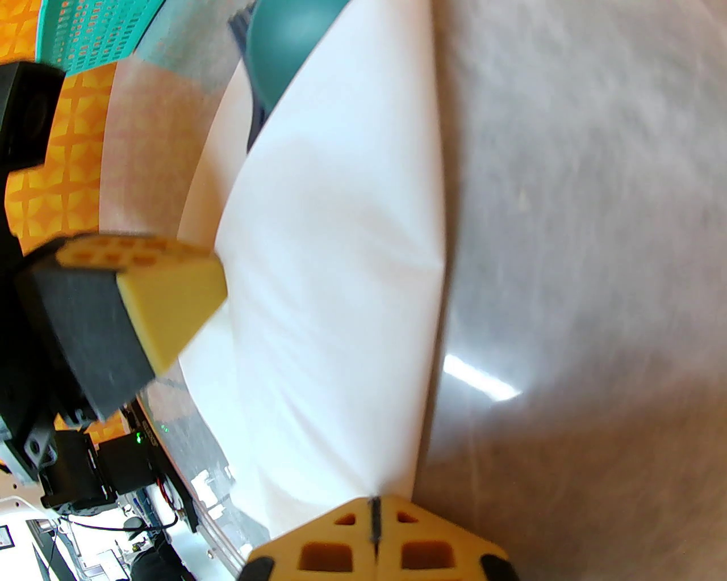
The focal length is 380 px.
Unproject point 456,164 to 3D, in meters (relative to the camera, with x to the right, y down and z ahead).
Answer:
(0.015, -0.026, 0.063)

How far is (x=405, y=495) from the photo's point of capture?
8.4 centimetres

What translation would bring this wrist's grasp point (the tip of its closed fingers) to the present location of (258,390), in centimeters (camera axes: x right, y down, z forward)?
(-3.7, -2.4, 2.5)

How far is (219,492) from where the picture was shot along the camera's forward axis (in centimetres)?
20.1

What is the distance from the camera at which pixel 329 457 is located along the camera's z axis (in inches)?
3.82

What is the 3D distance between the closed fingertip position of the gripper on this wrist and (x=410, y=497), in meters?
0.010

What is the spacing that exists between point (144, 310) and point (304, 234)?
2.13 inches

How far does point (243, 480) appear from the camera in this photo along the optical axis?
0.159 m

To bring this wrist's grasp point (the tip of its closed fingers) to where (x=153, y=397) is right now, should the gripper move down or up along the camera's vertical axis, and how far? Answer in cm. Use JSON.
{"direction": "down", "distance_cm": 2.3}

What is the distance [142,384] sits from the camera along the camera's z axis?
104 mm

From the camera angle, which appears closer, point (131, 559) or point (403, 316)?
point (403, 316)

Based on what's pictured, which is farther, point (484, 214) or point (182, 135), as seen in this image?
point (182, 135)

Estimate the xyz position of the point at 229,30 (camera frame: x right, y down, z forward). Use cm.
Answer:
(-5.6, -11.2, 11.0)

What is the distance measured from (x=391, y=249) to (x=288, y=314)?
3.6cm

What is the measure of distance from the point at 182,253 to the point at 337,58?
8.2 cm

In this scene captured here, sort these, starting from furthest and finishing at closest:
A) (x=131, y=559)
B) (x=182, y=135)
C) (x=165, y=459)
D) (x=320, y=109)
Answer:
(x=131, y=559) > (x=165, y=459) > (x=182, y=135) > (x=320, y=109)

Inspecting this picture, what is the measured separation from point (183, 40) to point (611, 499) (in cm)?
25.2

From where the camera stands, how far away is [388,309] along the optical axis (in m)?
0.074

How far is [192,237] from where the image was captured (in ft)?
0.483

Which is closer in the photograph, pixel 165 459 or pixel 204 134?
pixel 204 134

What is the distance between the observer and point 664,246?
4.1cm

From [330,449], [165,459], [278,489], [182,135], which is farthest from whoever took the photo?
[165,459]

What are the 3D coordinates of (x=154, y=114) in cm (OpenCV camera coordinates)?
(-13.5, -12.5, 18.4)

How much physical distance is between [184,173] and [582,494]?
183mm

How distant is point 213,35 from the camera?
120 mm

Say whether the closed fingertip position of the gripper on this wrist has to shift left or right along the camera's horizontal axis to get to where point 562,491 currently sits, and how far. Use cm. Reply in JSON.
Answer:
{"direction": "right", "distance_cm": 3.3}
